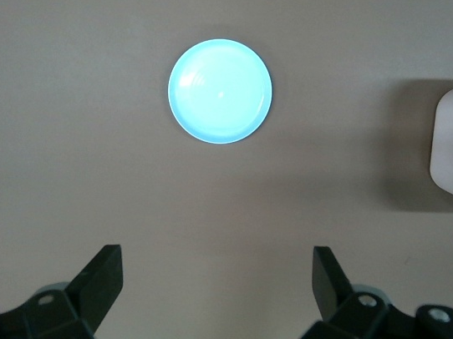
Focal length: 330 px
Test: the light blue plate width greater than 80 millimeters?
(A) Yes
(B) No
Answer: (A) Yes
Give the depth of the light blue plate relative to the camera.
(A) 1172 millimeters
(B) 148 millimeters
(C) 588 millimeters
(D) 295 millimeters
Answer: (C) 588 millimeters
